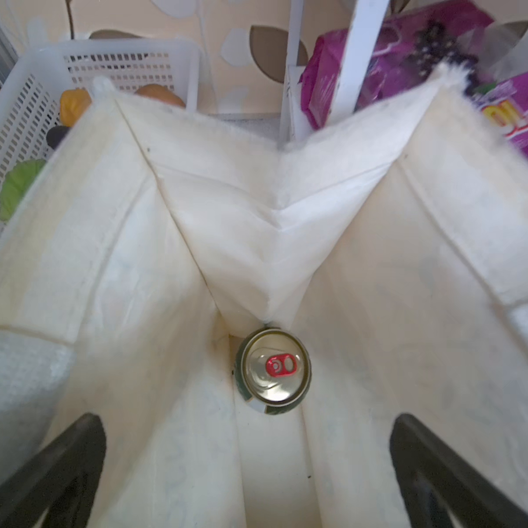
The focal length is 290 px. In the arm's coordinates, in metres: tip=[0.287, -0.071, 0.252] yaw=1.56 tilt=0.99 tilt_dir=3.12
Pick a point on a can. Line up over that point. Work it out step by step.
Can: pixel (272, 366)
Where the gripper would land: (241, 441)
Error right in the picture ≈ 0.023 m
Error up in the picture ≈ 0.048 m
Picture right, in the arm's axes = (cos(yaw), sin(yaw)) = (cos(1.56), sin(1.56)) = (0.011, 1.000)
Picture up, in the arm's axes = (-sin(yaw), cos(yaw)) = (-1.000, 0.011)
Move = error right * picture right + error up * picture up = 0.023 * (0.011, 1.000) + 0.048 * (-1.000, 0.011) = (-0.048, 0.024) m
Target = tip + move = (0.287, -0.071) + (-0.048, 0.024) = (0.239, -0.047) m
Distance to move = sqrt((-0.048)^2 + 0.024^2) = 0.054 m
Lined up before moving (within 0.02 m)? 0.054 >= 0.02, so no
